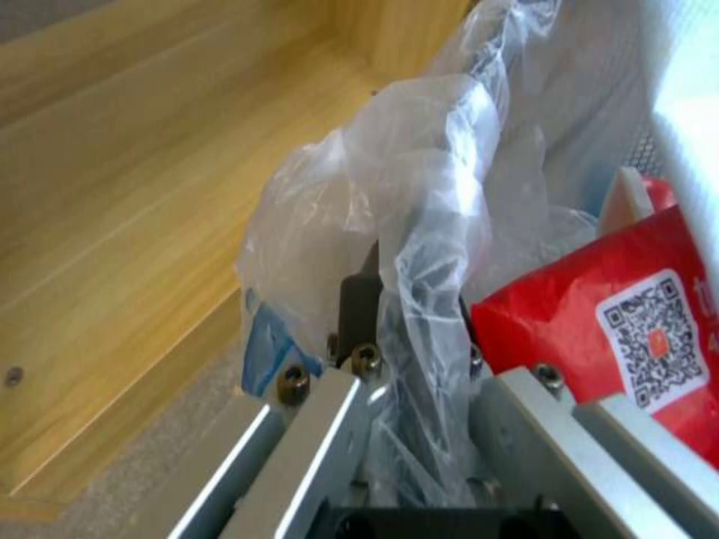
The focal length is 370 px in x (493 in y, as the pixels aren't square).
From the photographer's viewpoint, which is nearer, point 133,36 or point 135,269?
point 135,269

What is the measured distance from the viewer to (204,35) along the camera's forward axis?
0.531 meters

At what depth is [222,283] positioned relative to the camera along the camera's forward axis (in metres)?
0.396

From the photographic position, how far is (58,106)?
1.406 feet

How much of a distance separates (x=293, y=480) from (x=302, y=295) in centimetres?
7.9

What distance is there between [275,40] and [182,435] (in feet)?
1.441

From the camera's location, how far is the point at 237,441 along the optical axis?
8.0 centimetres

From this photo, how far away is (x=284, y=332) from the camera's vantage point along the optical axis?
146 mm

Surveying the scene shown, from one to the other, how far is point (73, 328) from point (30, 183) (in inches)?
5.73

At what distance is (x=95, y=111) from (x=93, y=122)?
0.044 feet

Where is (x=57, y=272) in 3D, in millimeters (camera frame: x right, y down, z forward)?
(-298, 0, 357)

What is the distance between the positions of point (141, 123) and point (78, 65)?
10.7 cm

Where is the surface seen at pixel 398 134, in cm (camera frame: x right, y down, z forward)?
(1.5, -3.8, 13.5)

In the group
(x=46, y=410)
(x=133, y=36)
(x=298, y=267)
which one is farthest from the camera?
(x=133, y=36)

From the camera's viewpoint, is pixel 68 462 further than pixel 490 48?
Yes

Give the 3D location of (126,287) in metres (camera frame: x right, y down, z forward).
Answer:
(-0.235, 0.012, 0.367)

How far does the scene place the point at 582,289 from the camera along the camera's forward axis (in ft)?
0.510

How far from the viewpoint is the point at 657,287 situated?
153mm

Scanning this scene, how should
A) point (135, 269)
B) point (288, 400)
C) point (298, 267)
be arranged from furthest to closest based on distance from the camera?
point (135, 269)
point (298, 267)
point (288, 400)

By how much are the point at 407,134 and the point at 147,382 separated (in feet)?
1.086

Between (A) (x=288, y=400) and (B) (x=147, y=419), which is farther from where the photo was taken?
(B) (x=147, y=419)

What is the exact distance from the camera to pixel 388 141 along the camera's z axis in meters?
0.138

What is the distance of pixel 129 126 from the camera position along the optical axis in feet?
1.450
